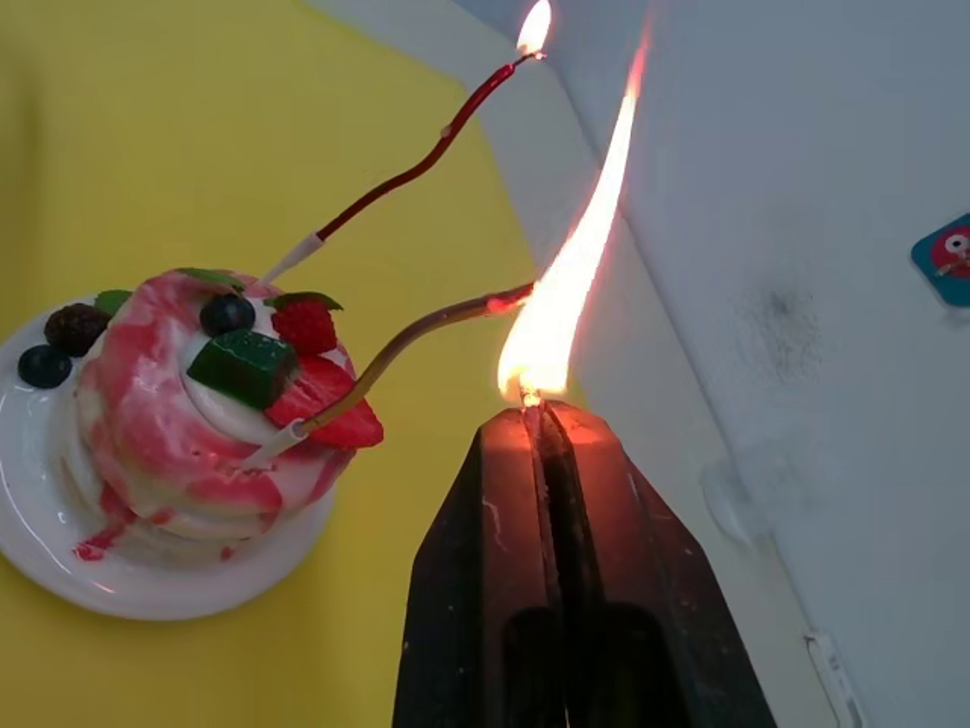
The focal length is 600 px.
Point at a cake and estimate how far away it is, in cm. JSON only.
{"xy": [206, 360], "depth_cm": 15.9}
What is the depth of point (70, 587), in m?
0.174
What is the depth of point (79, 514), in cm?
17.7
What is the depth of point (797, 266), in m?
0.681
